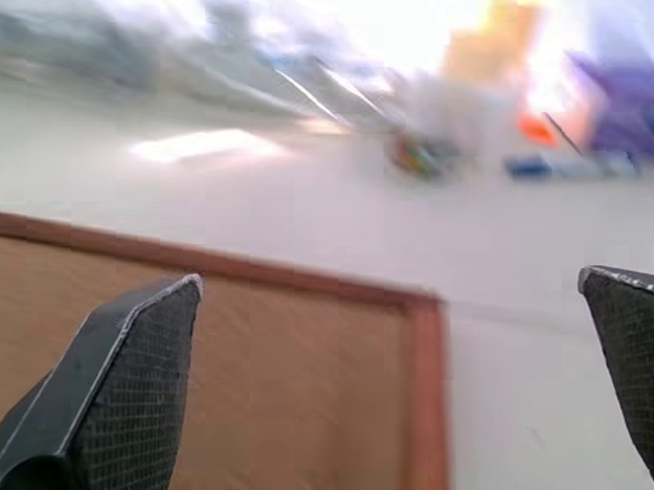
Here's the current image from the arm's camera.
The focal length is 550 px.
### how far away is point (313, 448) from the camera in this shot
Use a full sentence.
From the viewpoint of this photo, point (313, 448) is 21.3 centimetres away.

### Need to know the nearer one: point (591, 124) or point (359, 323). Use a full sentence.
Weighing point (591, 124) against point (359, 323) for camera distance, the nearer is point (359, 323).

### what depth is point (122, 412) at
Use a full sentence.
Point (122, 412) has a depth from the camera of 6.6 centimetres.

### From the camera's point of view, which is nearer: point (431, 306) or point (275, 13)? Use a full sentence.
Between point (275, 13) and point (431, 306), the nearer to the camera turns out to be point (431, 306).

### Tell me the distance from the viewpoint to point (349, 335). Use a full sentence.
Point (349, 335) appears at a camera distance of 26.9 centimetres.

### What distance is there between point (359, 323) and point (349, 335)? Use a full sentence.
Between point (359, 323) and point (349, 335), the distance is 1.1 centimetres.

